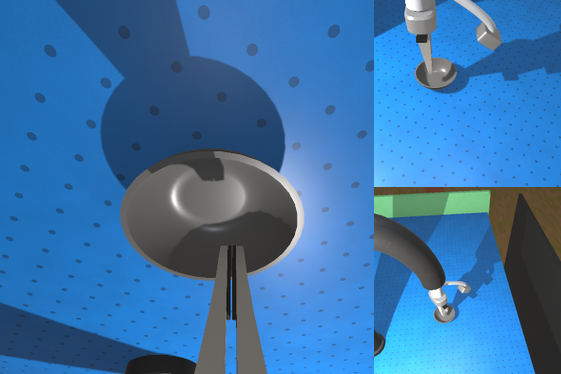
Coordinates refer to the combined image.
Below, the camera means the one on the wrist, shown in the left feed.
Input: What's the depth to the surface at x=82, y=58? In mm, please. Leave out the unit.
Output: 109
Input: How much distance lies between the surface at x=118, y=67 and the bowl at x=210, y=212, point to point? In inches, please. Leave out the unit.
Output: 3.4
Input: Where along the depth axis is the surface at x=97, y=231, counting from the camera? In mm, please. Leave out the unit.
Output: 175
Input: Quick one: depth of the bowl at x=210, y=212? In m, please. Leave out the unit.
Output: 0.148
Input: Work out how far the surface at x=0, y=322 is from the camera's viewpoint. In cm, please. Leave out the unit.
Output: 27.0
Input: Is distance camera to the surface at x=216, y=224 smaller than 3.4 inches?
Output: Nope
